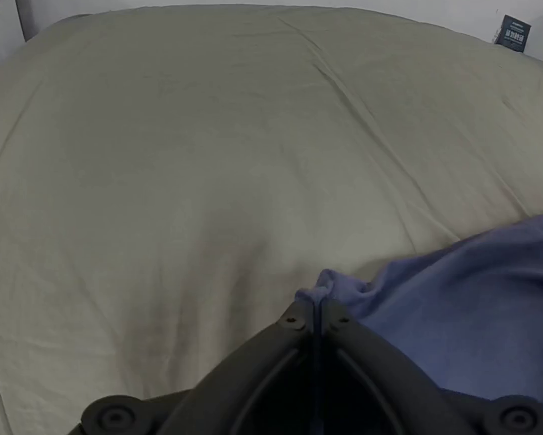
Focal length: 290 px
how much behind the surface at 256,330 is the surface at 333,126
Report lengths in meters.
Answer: 0.113 m
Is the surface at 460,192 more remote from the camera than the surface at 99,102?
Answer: no
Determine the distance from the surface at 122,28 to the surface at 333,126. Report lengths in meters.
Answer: 0.557 m
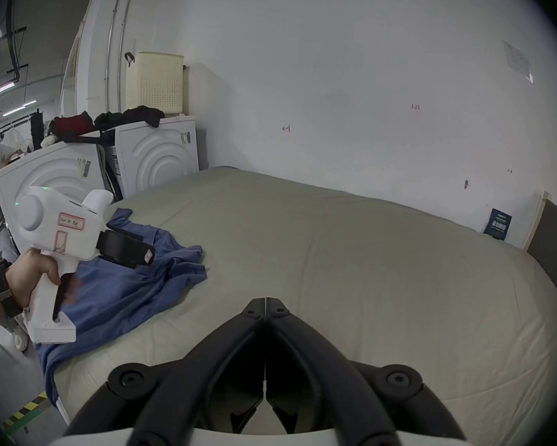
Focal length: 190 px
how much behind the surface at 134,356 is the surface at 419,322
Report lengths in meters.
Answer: 0.080 m
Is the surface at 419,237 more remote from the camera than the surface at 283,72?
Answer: no
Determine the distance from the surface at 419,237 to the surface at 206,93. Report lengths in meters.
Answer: 1.442 m
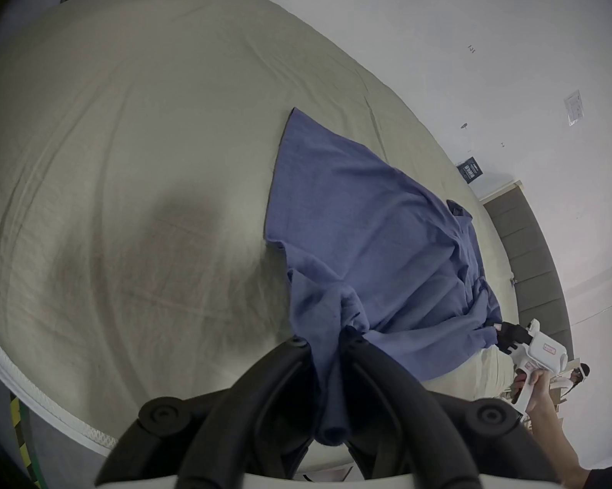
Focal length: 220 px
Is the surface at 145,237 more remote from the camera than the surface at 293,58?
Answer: no
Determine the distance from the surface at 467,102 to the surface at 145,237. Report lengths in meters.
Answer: 1.299 m
